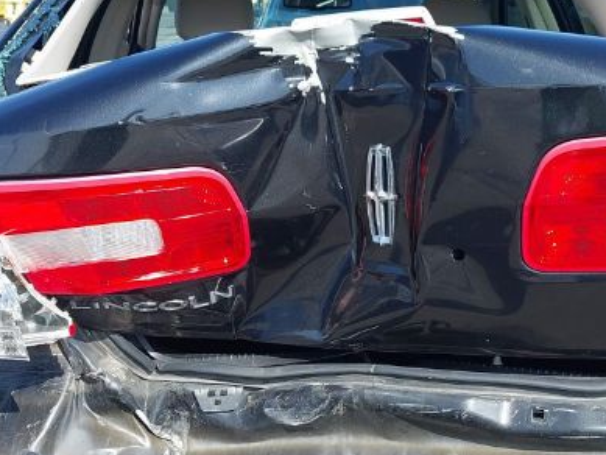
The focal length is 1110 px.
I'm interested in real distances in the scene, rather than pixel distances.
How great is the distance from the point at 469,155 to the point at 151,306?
68cm

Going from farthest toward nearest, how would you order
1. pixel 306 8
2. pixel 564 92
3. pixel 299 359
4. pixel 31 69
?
pixel 306 8 → pixel 31 69 → pixel 299 359 → pixel 564 92

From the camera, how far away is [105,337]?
2279 mm

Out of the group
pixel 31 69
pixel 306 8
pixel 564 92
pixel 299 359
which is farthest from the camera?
pixel 306 8

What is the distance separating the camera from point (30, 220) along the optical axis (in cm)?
206

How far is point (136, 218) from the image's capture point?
206cm

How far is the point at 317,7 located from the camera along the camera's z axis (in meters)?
4.85

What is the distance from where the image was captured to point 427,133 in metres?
2.03

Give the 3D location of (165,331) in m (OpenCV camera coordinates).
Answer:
(-0.28, 0.21, 2.24)

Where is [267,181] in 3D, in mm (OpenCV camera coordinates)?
(-67, -86, 2086)

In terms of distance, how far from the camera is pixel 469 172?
79.9 inches

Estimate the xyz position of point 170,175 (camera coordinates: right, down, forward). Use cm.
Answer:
(-24, -9, 204)

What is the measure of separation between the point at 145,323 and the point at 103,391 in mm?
177

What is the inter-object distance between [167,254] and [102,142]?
0.80ft

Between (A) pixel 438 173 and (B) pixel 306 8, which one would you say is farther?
(B) pixel 306 8

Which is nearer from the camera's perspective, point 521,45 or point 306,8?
point 521,45

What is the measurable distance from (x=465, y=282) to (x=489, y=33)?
47 cm

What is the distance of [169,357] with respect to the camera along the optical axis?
7.77ft

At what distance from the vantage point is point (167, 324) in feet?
7.27

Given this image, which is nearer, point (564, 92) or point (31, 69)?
point (564, 92)

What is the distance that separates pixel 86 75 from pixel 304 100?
42cm

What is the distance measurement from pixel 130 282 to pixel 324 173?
426 mm

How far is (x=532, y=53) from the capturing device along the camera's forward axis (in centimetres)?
198
